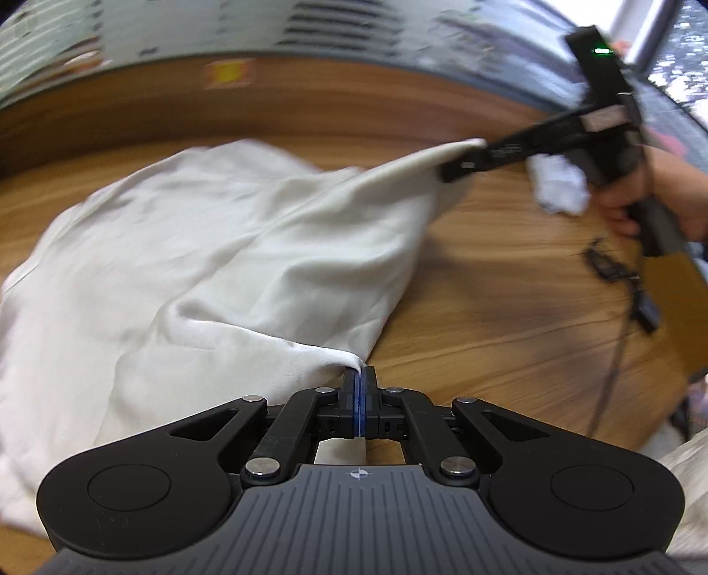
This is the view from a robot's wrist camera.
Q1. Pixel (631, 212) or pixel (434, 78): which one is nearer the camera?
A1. pixel (631, 212)

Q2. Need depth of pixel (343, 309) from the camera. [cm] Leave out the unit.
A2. 22.9

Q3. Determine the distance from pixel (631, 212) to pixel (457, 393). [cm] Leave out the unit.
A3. 20.7

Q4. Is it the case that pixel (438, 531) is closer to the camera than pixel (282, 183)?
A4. yes

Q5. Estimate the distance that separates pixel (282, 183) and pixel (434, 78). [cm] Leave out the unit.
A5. 29.9

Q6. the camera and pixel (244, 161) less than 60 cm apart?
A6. yes

